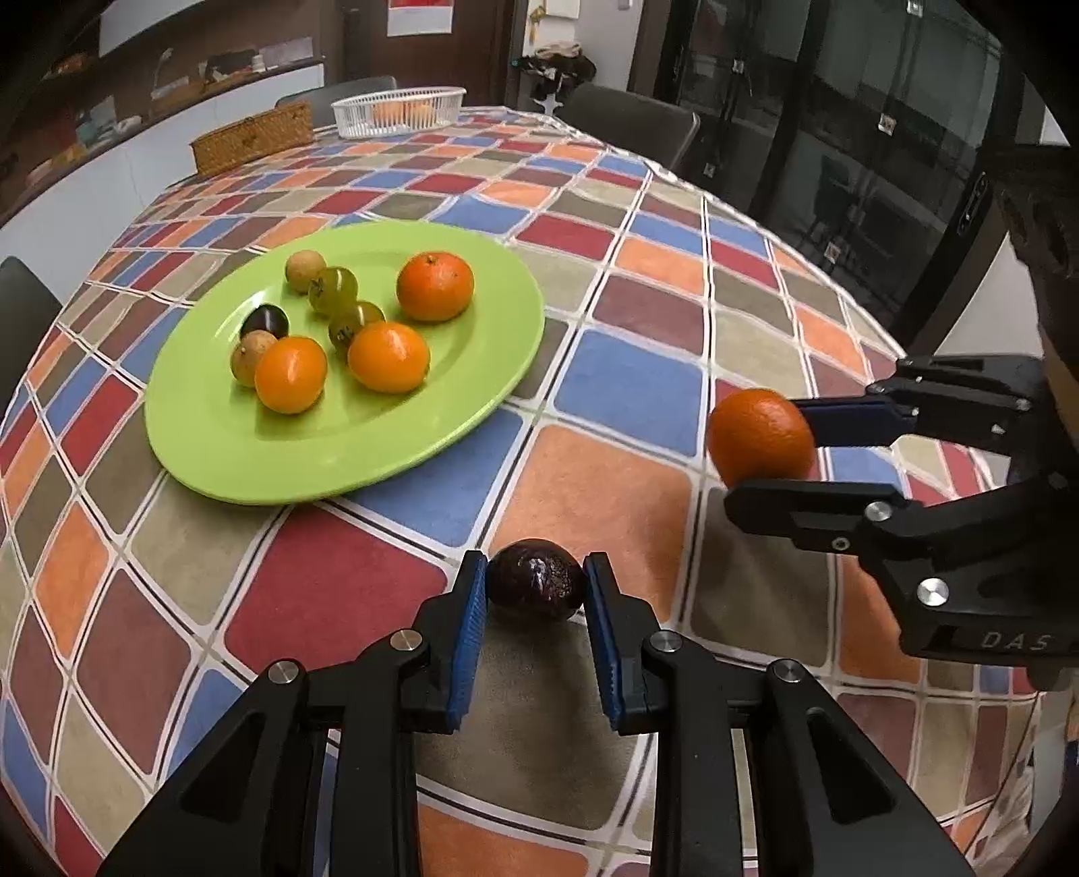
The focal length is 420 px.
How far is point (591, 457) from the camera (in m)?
0.169
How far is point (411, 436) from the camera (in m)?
0.145
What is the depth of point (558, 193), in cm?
35.4
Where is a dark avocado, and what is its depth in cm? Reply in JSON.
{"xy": [533, 577], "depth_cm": 10.8}
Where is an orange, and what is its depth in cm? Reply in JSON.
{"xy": [759, 434], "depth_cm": 11.2}
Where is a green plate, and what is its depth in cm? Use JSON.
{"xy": [215, 440], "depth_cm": 14.0}
